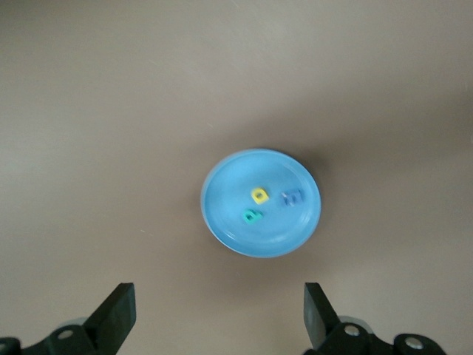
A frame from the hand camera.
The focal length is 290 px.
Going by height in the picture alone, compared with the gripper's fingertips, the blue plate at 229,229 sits higher.
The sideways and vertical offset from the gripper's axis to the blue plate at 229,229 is 0.007 metres left and 0.056 metres down.
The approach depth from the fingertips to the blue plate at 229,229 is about 0.347 metres.
